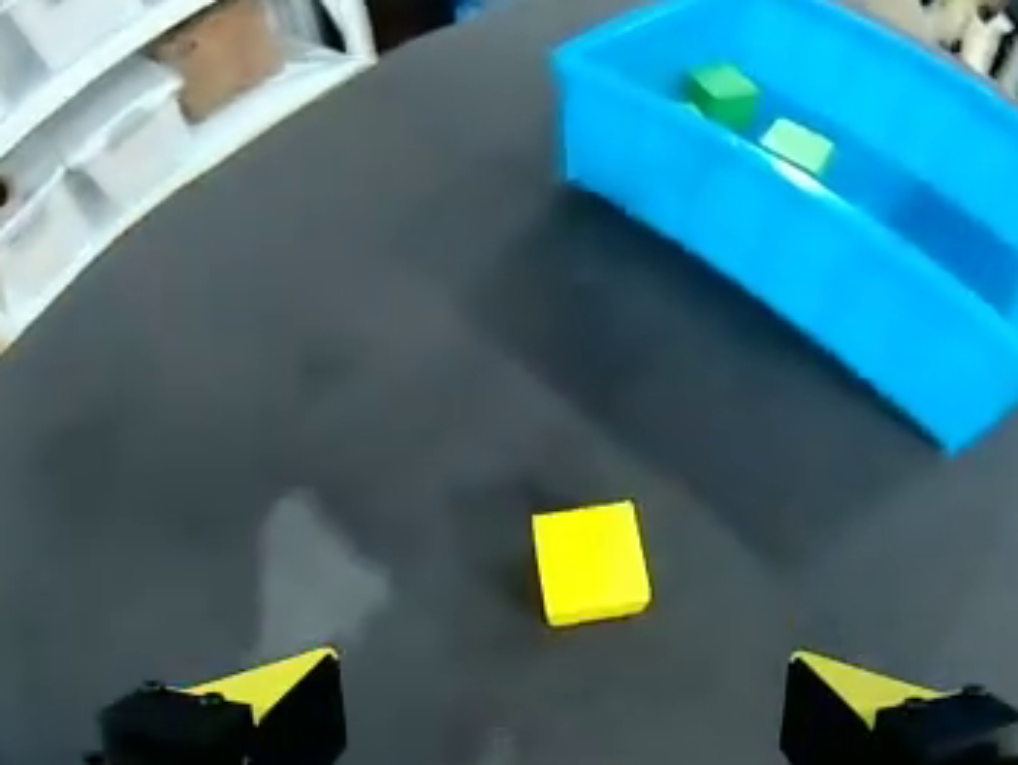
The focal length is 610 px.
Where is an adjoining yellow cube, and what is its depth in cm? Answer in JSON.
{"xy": [594, 571], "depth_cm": 17.3}
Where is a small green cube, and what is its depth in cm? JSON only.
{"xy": [722, 91], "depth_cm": 26.2}
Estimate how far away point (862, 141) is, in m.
0.29
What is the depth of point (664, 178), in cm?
23.0
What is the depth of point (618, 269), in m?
0.26
